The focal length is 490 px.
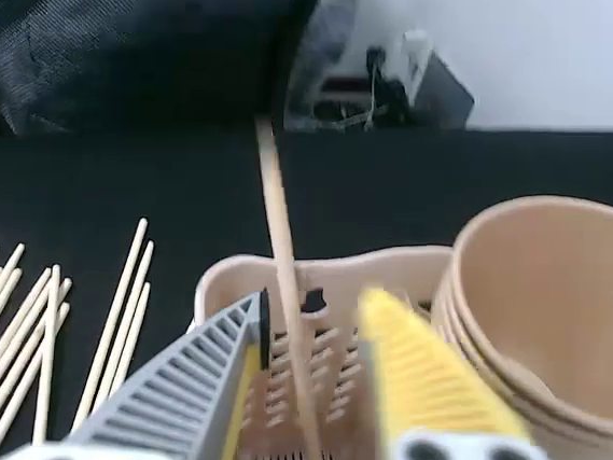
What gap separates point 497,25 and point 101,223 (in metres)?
0.946

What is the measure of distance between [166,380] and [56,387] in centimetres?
23.6

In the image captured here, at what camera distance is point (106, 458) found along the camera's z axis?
7.1 cm

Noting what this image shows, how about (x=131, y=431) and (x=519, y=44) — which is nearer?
(x=131, y=431)

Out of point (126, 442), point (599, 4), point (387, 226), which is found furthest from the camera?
point (599, 4)

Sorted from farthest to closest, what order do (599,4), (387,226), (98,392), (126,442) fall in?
(599,4) > (387,226) > (98,392) > (126,442)

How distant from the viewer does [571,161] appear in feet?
1.643

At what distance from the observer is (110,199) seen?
15.50 inches

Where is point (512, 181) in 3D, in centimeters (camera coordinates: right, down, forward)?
(19.3, -4.6, 46.6)

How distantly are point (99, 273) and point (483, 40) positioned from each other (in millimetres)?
995

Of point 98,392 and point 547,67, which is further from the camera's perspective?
point 547,67

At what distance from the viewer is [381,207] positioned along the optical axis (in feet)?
1.385

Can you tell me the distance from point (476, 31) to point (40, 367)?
1082 millimetres

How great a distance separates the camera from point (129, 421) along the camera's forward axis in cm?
8.3

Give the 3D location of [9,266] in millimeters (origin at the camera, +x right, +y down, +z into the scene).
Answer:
(-207, 25, 339)

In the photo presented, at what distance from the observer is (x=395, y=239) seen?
39.7 centimetres

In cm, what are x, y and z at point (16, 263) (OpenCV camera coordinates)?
(-20.4, 2.4, 34.3)

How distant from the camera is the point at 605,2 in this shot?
0.778m

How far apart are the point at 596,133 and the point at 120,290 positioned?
51.2cm

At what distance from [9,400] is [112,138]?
24.7 cm

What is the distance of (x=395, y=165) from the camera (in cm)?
46.4

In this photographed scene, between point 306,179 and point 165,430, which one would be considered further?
point 306,179

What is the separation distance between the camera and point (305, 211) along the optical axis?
40.8 centimetres
